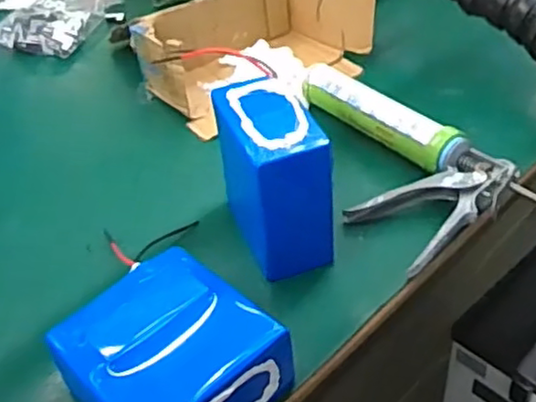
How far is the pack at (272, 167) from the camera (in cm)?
66.0
